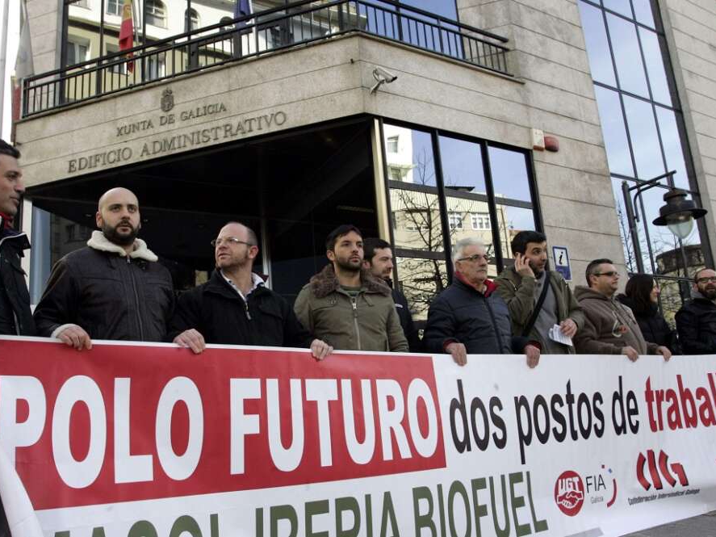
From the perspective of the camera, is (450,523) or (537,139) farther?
(537,139)

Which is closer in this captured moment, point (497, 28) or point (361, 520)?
point (361, 520)

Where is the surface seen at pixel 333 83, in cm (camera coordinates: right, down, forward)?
(-35, -265, 955)

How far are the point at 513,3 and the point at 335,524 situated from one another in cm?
1070

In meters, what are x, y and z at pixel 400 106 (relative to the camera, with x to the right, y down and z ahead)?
(0.62, -2.35, 9.70)

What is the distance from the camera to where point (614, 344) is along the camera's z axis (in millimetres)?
5537

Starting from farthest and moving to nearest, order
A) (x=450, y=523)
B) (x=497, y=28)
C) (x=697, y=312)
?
(x=497, y=28) → (x=697, y=312) → (x=450, y=523)

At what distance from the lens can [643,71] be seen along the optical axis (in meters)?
14.5

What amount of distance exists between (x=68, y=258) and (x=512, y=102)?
9.26 metres

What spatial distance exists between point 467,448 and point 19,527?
7.62 feet

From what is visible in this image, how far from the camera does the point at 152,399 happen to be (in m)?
2.87

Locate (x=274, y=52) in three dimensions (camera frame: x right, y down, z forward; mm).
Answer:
(-1256, -3222, 9928)

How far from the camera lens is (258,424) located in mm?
3096

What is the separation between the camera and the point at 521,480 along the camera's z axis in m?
3.94

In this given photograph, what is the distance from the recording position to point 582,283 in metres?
10.8

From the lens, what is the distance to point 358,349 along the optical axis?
4138mm

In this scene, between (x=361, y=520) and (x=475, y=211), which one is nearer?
(x=361, y=520)

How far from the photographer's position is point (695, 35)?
15.5 metres

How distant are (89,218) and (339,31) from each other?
5.53m

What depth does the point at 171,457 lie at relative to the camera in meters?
2.81

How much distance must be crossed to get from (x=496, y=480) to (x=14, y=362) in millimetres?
2606

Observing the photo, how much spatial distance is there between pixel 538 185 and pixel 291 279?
16.1ft

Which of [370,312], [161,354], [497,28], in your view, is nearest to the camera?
[161,354]
